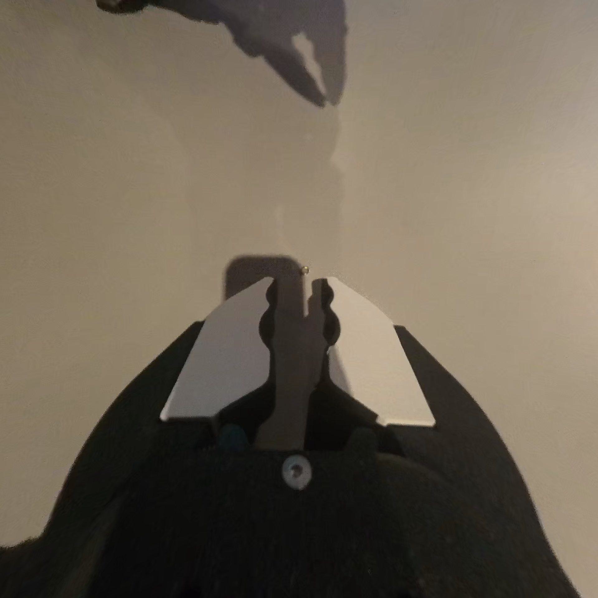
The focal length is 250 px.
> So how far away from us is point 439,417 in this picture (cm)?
Looks like 6 cm.
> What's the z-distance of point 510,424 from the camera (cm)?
Point 510,424 sits about 15 cm away.
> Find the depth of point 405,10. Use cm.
It's about 21 cm away.
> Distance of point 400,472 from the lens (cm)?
That's 5 cm.
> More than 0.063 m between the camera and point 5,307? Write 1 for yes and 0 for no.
1
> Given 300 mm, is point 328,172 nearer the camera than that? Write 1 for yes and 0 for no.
1
